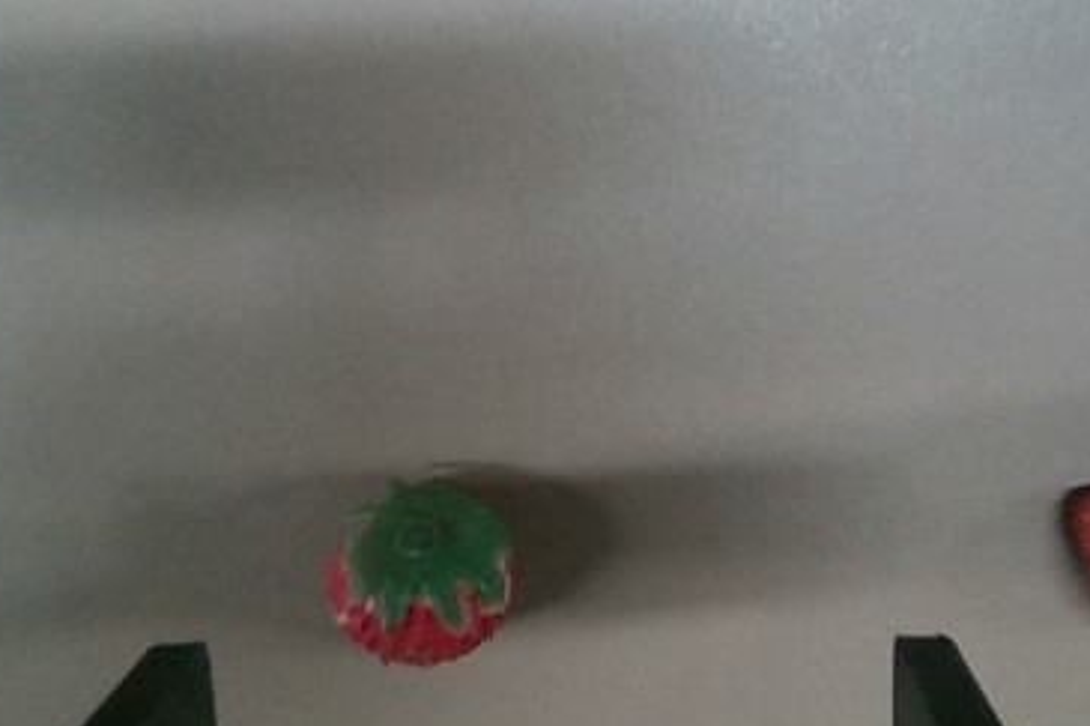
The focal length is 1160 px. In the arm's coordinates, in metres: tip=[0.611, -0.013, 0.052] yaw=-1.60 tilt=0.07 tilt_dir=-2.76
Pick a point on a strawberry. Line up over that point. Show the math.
Strawberry: pixel (422, 566)
Where the gripper would land: (563, 505)
Gap right in the image ≈ -0.024 m
Gap up in the image ≈ -0.004 m
Image right, in the arm's axes = (cos(yaw), sin(yaw)) = (cos(-1.60), sin(-1.60)) = (-0.029, -1.000)
Image up, in the arm's axes = (-sin(yaw), cos(yaw)) = (1.000, -0.029)
Move = gap right * image right + gap up * image up = -0.024 * (-0.029, -1.000) + (-0.004) * (1.000, -0.029) = (-0.003, 0.024) m
Goal = tip + move = (0.611, -0.013) + (-0.003, 0.024) = (0.608, 0.011) m
Length of the move = sqrt((-0.003)^2 + 0.024^2) = 0.024 m
Lined up to begin with (within 0.02 m)? 0.024 >= 0.02, so no
